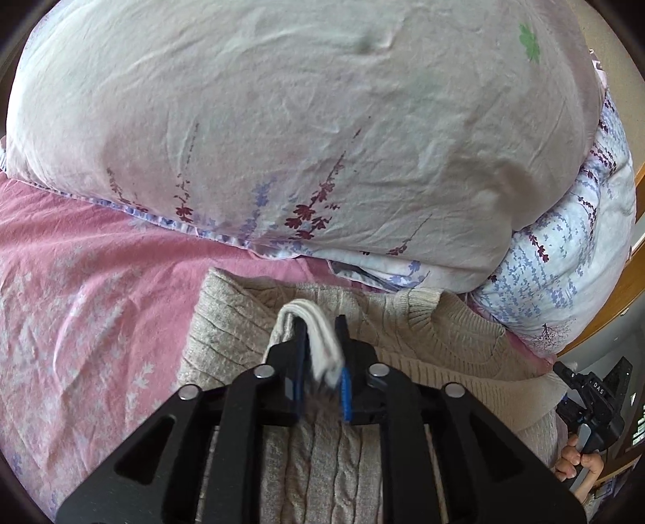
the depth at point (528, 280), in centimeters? 19.4cm
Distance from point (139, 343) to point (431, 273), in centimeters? 19.4cm
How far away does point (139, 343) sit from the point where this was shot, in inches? 4.0in
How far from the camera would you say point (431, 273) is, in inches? 6.7in
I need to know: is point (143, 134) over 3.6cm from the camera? Yes
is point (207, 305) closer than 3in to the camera No
